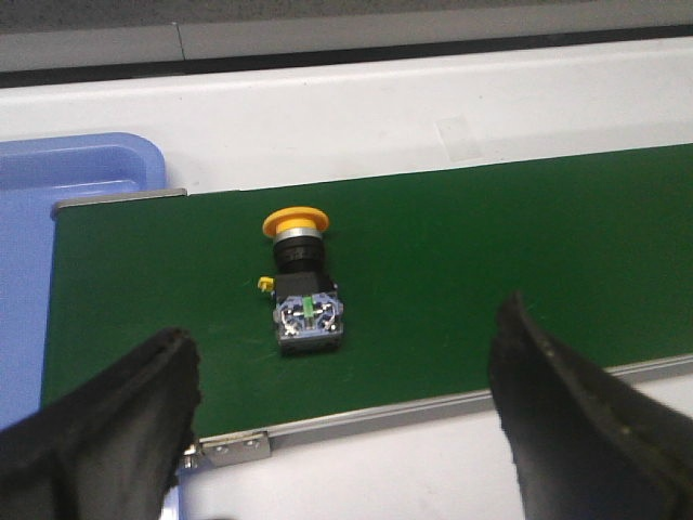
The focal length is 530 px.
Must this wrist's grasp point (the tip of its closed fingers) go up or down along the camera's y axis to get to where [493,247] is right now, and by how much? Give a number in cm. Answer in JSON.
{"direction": "up", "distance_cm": 2.8}

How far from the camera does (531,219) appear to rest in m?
0.329

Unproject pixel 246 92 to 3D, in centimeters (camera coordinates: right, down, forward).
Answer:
(-8.4, -12.1, 44.5)

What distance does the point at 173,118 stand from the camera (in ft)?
1.387

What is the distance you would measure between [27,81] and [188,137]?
5.30 inches

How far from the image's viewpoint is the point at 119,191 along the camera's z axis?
0.379m

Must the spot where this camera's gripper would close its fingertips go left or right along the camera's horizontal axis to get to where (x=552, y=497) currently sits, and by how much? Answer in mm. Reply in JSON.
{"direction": "right", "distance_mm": 36}

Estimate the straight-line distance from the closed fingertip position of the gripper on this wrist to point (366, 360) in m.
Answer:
0.166

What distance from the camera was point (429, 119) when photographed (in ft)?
1.486

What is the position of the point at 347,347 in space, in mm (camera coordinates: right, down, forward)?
(0, 57, 281)

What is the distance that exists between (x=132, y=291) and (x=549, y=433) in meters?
0.242

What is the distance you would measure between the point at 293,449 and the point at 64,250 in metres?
0.164

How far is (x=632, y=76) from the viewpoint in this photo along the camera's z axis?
507mm

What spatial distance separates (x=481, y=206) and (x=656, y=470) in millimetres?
277

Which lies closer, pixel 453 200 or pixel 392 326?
pixel 392 326

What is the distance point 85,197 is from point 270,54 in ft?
0.733

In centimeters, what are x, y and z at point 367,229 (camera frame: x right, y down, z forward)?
(1.2, -0.6, 31.6)

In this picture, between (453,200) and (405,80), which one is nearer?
(453,200)

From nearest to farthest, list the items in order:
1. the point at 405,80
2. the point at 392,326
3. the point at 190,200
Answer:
the point at 392,326 → the point at 190,200 → the point at 405,80

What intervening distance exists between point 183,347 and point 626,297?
281mm

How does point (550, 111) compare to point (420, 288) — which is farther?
point (550, 111)

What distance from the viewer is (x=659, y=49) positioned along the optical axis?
52.7cm

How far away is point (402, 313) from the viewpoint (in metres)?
0.292

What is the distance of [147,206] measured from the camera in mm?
308

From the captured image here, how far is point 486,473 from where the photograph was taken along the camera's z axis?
0.974 feet

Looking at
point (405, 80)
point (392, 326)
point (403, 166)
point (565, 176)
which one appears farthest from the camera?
point (405, 80)

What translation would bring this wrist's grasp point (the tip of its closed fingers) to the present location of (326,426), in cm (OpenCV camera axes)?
(-1.0, 6.0, 14.9)
